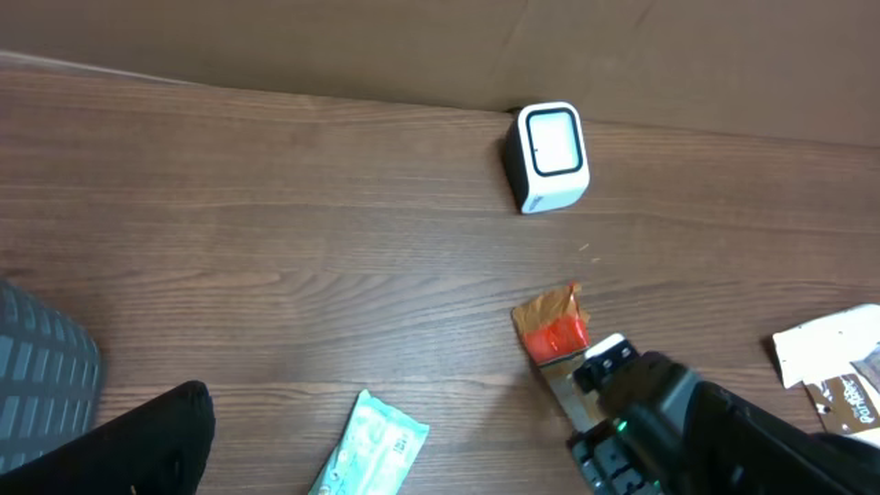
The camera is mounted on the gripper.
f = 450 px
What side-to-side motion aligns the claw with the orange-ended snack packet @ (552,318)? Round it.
13 cm to the right
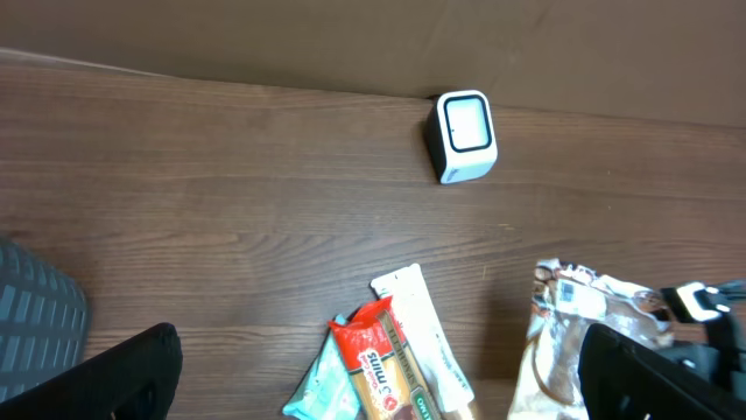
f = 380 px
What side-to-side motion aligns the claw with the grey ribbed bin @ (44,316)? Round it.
31 cm to the left
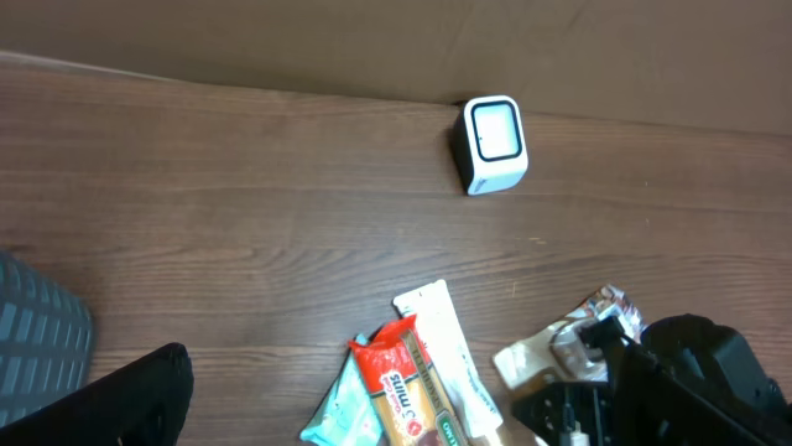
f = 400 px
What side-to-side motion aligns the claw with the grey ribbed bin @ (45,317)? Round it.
31 cm to the left
